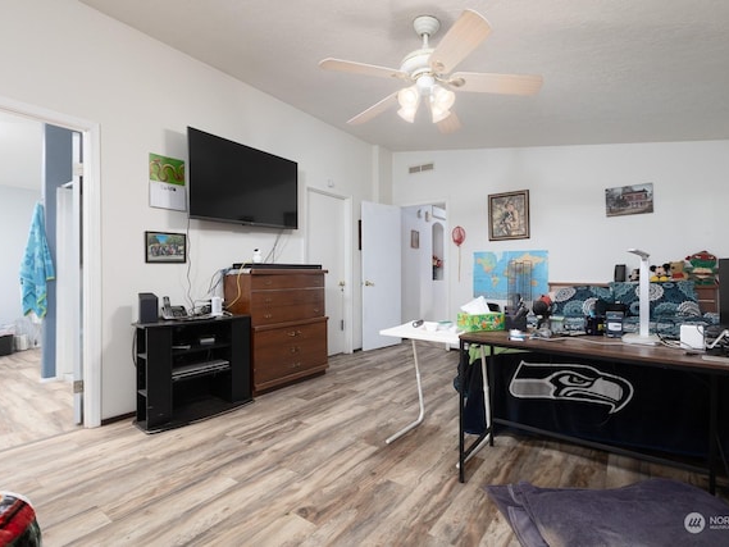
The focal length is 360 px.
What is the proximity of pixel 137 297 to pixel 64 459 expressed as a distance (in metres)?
1.12

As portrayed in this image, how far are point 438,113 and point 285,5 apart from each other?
1240mm

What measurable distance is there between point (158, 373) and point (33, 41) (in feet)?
7.66

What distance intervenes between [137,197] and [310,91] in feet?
6.38

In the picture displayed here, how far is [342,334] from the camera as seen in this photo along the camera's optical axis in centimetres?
485

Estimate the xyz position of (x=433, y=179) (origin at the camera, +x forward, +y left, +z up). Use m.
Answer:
(5.51, -1.09, 1.45)

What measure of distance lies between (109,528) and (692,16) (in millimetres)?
3986

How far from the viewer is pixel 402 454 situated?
222cm

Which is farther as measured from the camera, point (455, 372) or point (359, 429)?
point (455, 372)

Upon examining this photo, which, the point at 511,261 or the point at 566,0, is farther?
the point at 511,261

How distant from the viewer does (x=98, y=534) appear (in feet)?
5.15

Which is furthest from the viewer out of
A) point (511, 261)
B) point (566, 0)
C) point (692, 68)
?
point (511, 261)

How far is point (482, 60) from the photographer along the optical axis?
107 inches

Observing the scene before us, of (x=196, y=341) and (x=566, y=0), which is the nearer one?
(x=566, y=0)

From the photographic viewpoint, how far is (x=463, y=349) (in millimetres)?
1942

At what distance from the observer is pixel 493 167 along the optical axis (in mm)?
5078

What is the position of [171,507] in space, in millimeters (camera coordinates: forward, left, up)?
(1740, 923, -1123)

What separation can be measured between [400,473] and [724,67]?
351 cm

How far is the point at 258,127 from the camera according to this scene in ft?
12.4

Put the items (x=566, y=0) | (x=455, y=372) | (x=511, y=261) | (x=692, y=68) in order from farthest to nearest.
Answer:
(x=511, y=261)
(x=455, y=372)
(x=692, y=68)
(x=566, y=0)

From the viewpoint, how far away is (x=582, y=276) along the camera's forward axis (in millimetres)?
4477

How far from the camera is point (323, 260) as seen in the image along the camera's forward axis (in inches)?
182

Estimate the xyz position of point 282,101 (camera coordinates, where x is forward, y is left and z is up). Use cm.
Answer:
(401, 91, 192)
